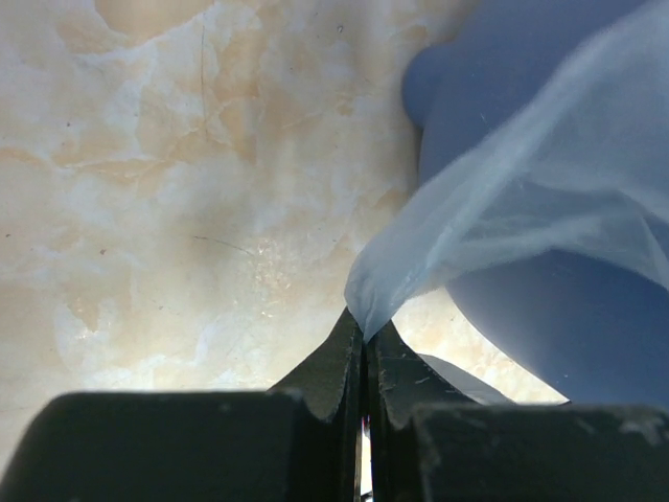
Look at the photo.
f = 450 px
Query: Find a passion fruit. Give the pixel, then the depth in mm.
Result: not in the image
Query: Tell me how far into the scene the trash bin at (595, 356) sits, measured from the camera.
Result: about 142 millimeters
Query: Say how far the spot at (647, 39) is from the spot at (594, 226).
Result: about 55 millimeters
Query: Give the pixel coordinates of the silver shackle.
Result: silver shackle not visible
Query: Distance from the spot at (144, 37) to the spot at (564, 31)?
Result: about 125 millimeters
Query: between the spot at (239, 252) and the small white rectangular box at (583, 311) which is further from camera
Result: small white rectangular box not found
